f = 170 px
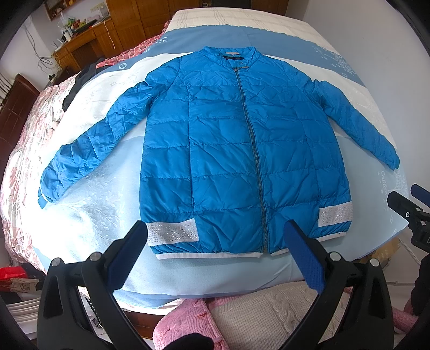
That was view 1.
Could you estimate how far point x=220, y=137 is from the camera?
328 mm
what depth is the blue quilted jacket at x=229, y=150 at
318 mm
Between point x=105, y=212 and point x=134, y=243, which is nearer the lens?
Point x=134, y=243
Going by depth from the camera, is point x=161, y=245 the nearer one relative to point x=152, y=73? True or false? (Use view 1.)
True
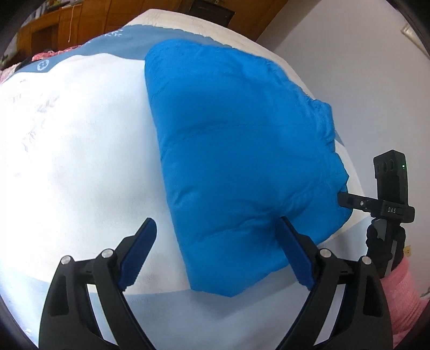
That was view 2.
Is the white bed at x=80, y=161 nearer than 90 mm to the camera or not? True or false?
False
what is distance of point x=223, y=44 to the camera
421 mm
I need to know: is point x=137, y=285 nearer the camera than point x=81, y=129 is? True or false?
True
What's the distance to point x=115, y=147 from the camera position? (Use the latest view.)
136 mm
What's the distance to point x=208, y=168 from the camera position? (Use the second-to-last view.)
308 mm
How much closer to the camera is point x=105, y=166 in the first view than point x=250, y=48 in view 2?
230 mm
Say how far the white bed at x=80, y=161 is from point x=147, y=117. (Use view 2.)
90 mm
